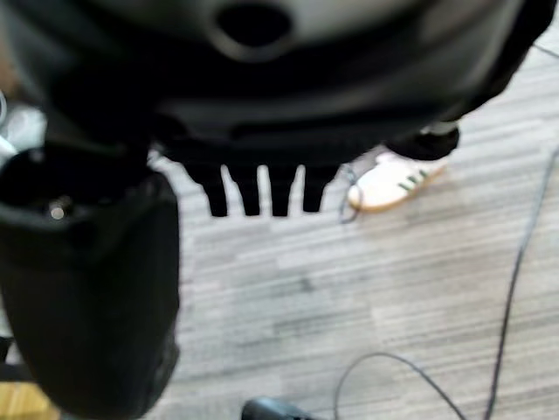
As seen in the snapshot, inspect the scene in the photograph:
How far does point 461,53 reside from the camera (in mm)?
49

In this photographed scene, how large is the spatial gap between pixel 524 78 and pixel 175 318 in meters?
1.040

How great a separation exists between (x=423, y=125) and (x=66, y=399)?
5.01 inches

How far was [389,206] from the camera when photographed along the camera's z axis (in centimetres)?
61.4

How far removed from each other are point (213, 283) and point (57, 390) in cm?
53.6

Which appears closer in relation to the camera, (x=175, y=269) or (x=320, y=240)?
(x=175, y=269)

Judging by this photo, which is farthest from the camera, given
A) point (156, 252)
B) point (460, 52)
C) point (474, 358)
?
point (474, 358)

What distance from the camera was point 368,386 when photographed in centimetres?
45.9

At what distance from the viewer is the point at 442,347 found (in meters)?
0.465

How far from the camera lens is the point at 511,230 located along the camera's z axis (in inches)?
20.96

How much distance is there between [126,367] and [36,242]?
1.89 inches

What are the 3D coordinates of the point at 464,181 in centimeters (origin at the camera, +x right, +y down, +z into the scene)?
(42.8, -8.6, 60.6)

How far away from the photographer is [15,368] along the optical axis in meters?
0.400

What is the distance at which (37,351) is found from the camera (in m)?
0.072

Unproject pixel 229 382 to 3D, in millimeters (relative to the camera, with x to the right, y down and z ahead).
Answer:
(-94, 312, 501)

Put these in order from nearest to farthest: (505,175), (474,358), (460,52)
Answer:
(460,52), (474,358), (505,175)

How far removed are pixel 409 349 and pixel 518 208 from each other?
381 mm

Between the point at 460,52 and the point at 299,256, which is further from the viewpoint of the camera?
the point at 299,256

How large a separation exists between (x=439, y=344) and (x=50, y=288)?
0.570 m

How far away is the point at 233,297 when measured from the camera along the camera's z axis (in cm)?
57.6

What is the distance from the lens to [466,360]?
1.470ft

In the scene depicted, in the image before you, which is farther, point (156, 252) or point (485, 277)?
point (485, 277)

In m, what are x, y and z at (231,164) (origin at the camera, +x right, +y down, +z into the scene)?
(-0.013, -0.015, 0.071)
